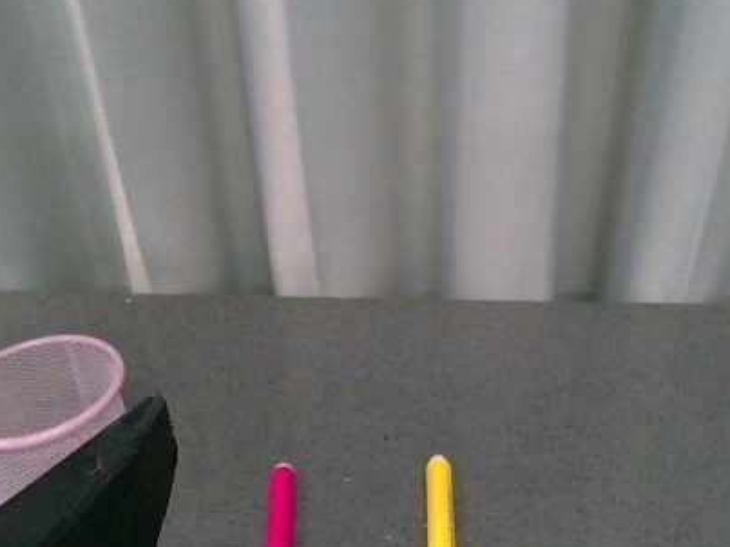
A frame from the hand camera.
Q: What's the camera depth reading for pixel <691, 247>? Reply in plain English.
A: Pixel <691, 247> sits about 61.5 cm away.
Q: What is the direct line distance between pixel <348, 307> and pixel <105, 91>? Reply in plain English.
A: Roughly 26.6 cm in a straight line.
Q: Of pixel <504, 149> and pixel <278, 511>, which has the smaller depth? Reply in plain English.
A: Pixel <278, 511>, by the look of it.
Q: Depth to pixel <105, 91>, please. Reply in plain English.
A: The depth is 56.1 cm.
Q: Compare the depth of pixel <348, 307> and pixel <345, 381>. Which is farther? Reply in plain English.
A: It's pixel <348, 307>.
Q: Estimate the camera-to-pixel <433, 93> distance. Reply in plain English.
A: Its depth is about 59.8 cm.
